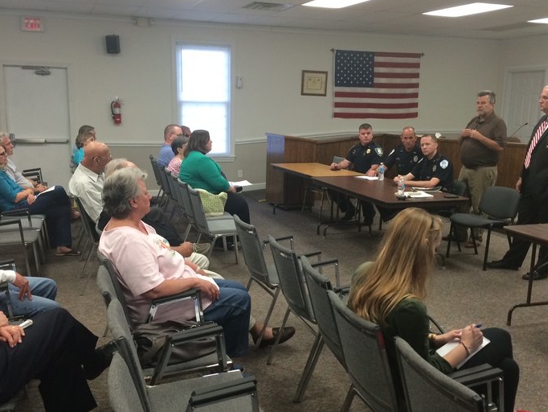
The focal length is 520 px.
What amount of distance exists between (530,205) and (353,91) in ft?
18.3

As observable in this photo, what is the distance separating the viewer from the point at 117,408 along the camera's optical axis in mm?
1197

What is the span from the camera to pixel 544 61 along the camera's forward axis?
10031 millimetres

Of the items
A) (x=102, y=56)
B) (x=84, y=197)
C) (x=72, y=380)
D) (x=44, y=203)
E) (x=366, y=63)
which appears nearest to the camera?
(x=72, y=380)

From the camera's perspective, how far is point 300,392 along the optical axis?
2.75m

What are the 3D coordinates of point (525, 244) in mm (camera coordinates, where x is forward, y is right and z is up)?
(4940, 2368, -361)

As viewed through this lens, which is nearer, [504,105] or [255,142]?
[255,142]

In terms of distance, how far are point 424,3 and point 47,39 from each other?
213 inches

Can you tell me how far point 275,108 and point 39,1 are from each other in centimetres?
414

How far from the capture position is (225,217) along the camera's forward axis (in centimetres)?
519

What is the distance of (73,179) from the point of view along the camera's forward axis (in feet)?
14.4

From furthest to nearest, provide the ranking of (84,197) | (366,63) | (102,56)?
(366,63), (102,56), (84,197)

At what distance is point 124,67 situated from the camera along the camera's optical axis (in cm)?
827

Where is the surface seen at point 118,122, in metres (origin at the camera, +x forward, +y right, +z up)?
(8.35, -2.49, 1.33)

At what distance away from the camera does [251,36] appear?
9.01 meters

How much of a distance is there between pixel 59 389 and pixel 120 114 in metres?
6.77

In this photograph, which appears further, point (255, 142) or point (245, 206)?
point (255, 142)

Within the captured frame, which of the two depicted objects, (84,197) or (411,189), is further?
(411,189)

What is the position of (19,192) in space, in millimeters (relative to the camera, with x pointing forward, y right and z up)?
(5007, -2450, 127)

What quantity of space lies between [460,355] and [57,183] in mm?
7587

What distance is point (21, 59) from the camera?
7690 mm

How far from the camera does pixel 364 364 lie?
1.94m

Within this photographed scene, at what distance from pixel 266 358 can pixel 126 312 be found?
109 centimetres
